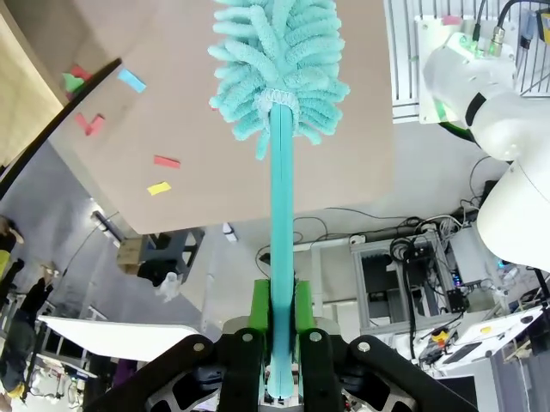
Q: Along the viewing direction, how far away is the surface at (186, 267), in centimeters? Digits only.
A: 189.7
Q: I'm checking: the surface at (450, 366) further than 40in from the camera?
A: Yep.
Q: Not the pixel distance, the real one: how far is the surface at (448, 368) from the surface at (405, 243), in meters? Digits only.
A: 1.237
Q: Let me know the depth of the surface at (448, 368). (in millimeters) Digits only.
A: 2075
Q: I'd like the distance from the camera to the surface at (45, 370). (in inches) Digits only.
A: 146.6
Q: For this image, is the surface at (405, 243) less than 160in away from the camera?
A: Yep.
